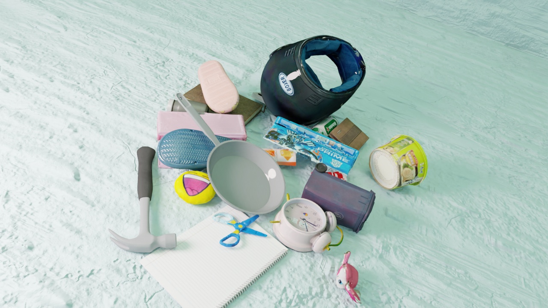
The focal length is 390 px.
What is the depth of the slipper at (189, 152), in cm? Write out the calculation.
Edges: (157, 147), (214, 146)
True size across the line of sight ≈ 13.8 cm
Apparent size = √((214 − 157)² + (147 − 146)²) = 57 px
Distance = focal length × true size / apparent size = 390 × 13.8 / 57 = 94.4 cm
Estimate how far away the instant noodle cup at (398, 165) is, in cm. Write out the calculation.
Edges: (368, 162), (427, 162)
True size across the line of sight ≈ 16.0 cm
Apparent size = 427 − 368 = 59 px
Distance = focal length × true size / apparent size = 390 × 16.0 / 59 = 105.8 cm
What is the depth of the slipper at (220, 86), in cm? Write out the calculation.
Edges: (204, 62), (229, 112)
True size across the line of sight ≈ 16.2 cm
Apparent size = √((229 − 204)² + (112 − 62)²) = 56 px
Distance = focal length × true size / apparent size = 390 × 16.2 / 56 = 112.8 cm
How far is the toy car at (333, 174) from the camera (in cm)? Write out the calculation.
Edges: (313, 170), (346, 177)
True size across the line of sight ≈ 9.0 cm
Apparent size = √((346 − 313)² + (177 − 170)²) = 34 px
Distance = focal length × true size / apparent size = 390 × 9.0 / 34 = 103.2 cm
